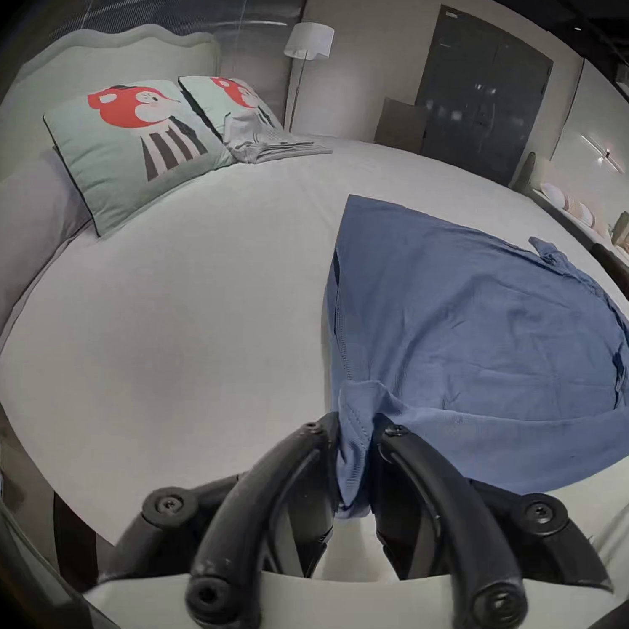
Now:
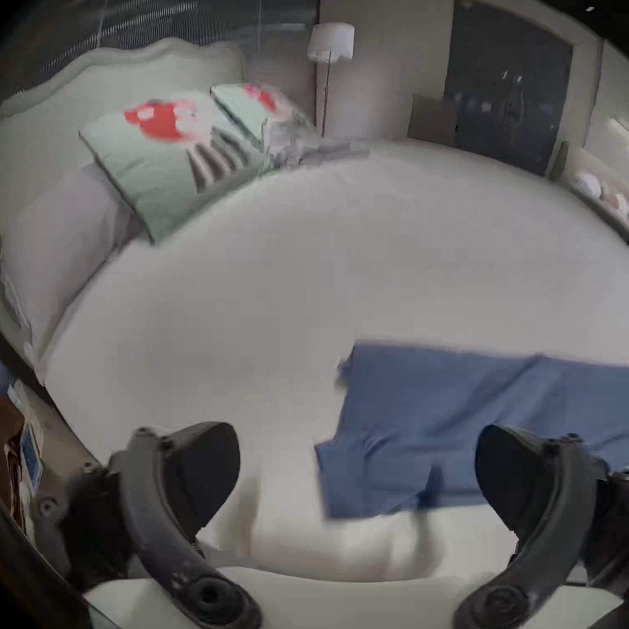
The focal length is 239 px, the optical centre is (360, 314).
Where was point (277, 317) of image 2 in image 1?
[213, 324]
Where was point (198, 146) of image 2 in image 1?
[154, 134]
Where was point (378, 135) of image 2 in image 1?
[345, 136]
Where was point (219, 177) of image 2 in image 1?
[173, 168]
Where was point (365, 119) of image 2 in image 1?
[333, 120]
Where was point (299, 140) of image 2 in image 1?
[261, 135]
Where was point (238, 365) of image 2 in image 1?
[170, 378]
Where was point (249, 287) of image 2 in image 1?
[186, 289]
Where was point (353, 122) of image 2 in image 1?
[321, 122]
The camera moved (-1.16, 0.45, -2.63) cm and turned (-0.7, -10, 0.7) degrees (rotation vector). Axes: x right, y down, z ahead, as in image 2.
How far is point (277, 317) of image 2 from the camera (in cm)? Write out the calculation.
Match in image 1: (213, 324)
Lens distortion: too large to triangulate
Estimated depth ≈ 23.3 cm
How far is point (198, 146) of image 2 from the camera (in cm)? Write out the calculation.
Match in image 1: (154, 134)
Lens distortion: too large to triangulate
Estimated depth ≈ 35.0 cm
